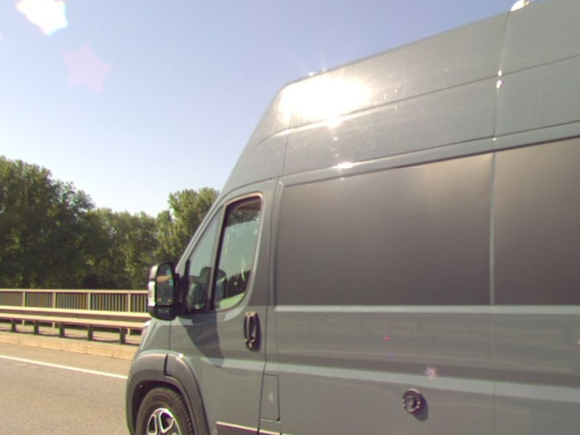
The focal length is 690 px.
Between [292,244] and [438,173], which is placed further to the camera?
[292,244]

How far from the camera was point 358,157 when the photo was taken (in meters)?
3.53

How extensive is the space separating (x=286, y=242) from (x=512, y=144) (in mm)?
1371

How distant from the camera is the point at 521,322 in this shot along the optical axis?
2661 millimetres

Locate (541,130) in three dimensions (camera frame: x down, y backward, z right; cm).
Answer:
(-35, -275, 104)

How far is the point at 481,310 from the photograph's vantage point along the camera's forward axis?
9.48ft

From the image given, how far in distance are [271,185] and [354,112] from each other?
2.38 ft

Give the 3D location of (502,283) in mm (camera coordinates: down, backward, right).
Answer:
(272, -2817, 907)

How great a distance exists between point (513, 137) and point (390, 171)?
2.35 feet

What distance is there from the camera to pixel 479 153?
3.00 metres

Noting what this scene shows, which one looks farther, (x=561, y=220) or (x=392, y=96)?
(x=392, y=96)

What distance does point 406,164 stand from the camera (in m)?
3.30

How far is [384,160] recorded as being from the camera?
11.1 feet

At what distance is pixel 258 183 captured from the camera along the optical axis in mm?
4198

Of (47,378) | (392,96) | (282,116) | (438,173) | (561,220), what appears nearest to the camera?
(561,220)

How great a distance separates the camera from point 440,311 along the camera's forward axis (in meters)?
3.01

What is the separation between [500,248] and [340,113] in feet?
4.12

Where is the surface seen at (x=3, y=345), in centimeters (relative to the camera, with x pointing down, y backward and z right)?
(289, -1639, -648)

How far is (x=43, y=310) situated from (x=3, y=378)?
9.04 metres

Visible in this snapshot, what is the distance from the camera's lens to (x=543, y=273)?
265 cm

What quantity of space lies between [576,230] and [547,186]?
0.72 ft

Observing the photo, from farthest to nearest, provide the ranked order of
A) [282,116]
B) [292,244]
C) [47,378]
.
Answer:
[47,378]
[282,116]
[292,244]

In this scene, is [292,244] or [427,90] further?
[292,244]
